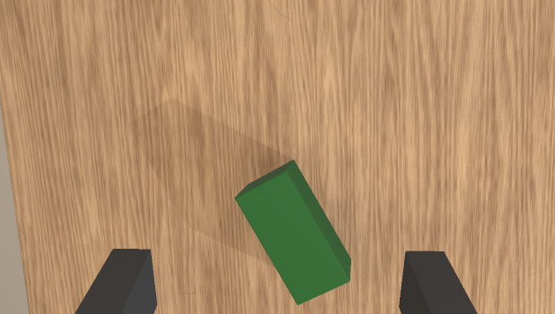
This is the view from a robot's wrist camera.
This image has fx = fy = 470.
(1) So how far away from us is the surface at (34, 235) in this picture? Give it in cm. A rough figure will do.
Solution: about 32 cm
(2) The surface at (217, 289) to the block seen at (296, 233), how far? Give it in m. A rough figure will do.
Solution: about 0.08 m
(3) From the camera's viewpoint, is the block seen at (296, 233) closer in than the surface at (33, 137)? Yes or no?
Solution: yes
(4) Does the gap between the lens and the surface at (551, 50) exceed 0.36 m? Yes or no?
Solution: no
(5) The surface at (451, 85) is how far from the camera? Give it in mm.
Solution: about 258 mm
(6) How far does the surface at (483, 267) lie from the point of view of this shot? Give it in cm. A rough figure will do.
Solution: about 27 cm
